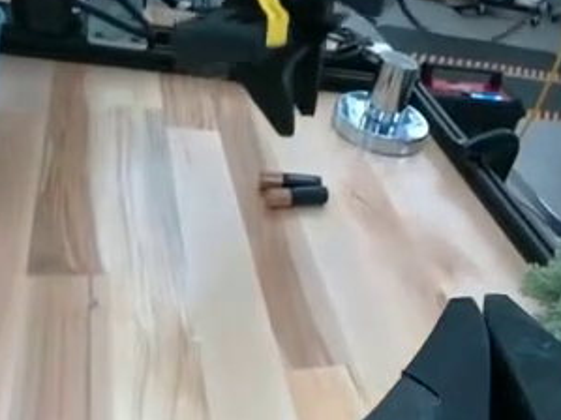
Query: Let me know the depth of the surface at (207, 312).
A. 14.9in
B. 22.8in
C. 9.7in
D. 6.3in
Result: A
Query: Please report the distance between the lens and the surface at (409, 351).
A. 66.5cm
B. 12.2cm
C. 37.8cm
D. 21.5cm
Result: C
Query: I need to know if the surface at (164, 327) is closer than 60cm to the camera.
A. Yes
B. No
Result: A
